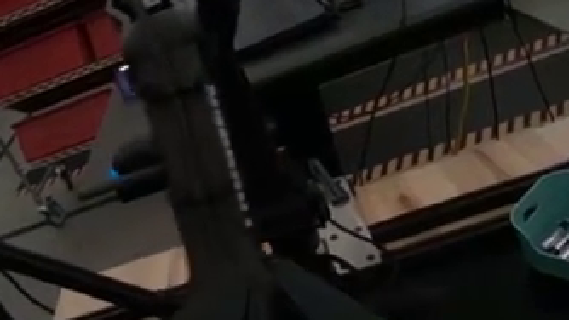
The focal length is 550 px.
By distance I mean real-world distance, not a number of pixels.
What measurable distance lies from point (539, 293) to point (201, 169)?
388 mm

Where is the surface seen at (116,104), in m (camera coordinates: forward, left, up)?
(1.192, 0.373, 0.123)

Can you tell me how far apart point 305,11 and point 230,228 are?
0.711 m

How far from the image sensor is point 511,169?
72.0 centimetres

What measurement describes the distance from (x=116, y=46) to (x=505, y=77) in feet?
5.724

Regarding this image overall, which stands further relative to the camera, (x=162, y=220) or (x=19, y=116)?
(x=19, y=116)

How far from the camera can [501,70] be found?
274.0 cm

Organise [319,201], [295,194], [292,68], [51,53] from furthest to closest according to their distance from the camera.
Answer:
[51,53] → [292,68] → [319,201] → [295,194]

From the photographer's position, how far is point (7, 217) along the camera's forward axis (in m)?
2.892

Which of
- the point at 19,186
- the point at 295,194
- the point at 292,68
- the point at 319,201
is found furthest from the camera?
the point at 19,186

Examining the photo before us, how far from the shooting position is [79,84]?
98.15 inches

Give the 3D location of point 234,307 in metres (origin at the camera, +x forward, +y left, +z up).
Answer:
(0.081, 0.008, -0.022)

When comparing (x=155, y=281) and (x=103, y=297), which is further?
(x=155, y=281)

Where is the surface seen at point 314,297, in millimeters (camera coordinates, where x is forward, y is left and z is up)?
(86, -4, -21)

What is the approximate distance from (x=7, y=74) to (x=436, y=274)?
7.859 ft

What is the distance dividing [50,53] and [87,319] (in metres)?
2.038

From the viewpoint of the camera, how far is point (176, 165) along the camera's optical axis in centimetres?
30.6

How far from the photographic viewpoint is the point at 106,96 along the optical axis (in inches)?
100.11

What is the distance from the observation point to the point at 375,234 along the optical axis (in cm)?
66.1

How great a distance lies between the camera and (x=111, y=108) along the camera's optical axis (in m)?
1.179

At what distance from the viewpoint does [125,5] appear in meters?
0.358

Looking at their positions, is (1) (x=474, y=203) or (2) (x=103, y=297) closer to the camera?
(2) (x=103, y=297)

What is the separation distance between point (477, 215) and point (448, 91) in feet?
6.642
